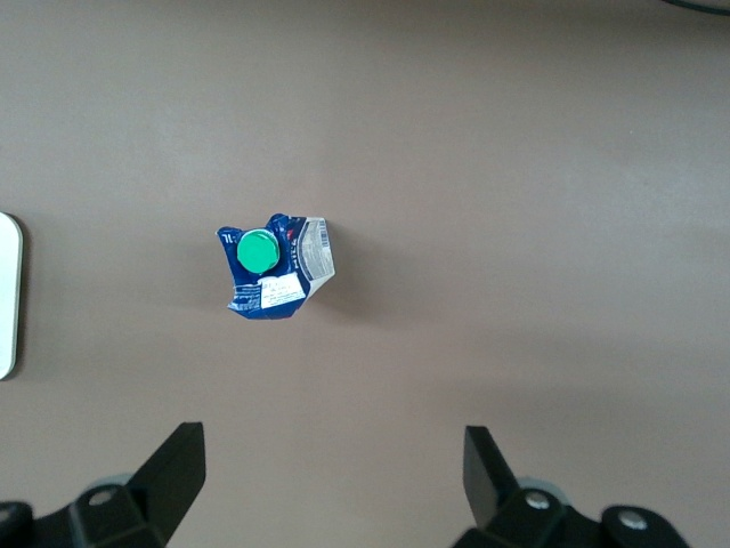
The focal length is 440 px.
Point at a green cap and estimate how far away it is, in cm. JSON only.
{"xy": [259, 256], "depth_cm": 34.0}
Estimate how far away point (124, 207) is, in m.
0.541
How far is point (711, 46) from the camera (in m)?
0.498
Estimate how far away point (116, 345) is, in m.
0.562
